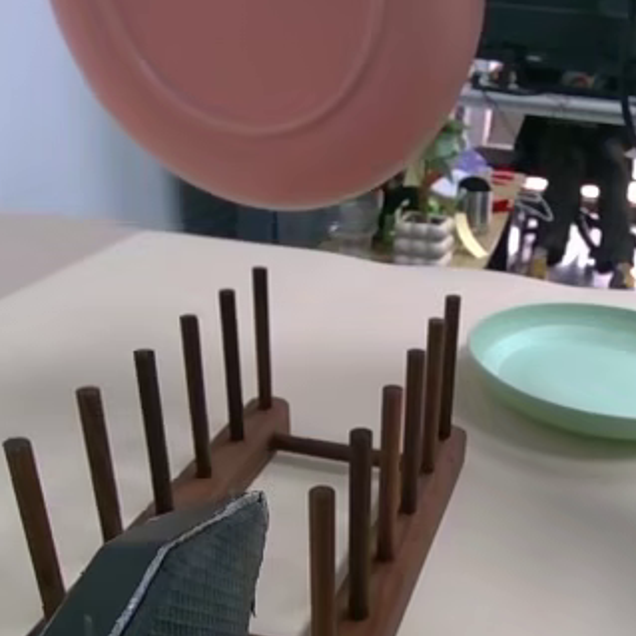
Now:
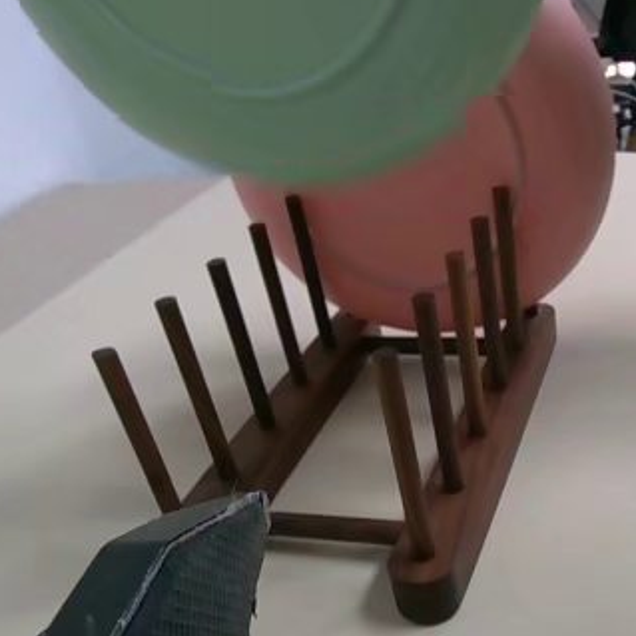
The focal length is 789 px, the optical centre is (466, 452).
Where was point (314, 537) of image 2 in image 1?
out of view
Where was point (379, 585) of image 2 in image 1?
out of view
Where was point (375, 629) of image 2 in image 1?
out of view
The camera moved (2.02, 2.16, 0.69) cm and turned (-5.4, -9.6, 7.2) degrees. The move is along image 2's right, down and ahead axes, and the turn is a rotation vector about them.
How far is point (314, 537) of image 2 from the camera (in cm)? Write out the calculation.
Match in image 1: out of view, so can't triangulate
Depth ≈ 30.2 cm
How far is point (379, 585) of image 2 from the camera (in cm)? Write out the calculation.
Match in image 1: out of view, so can't triangulate
Depth ≈ 28.7 cm
